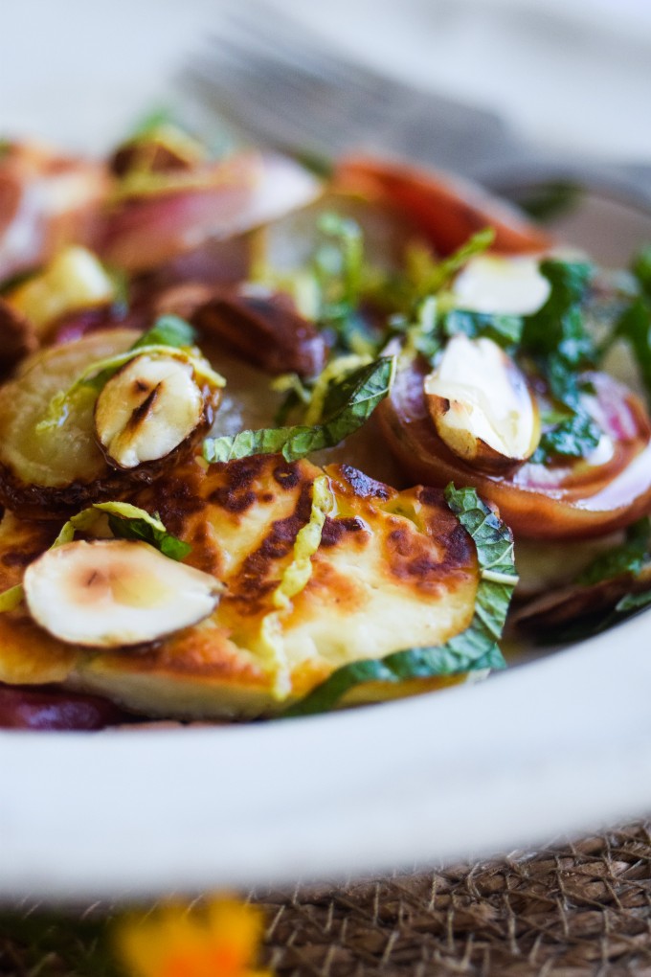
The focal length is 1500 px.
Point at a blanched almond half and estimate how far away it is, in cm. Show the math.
Location: (115, 592)
Edge pixels: (26, 590), (216, 596)
Apparent span = sqrt((216 - 26)**2 + (596 - 590)**2) = 190 px
Real span ~ 1.6 cm
Depth = focal length * real span / apparent span = 1500 * 1.6 / 190 = 12.6 cm
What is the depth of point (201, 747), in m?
0.113
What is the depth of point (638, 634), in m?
0.125
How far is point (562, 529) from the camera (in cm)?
14.4
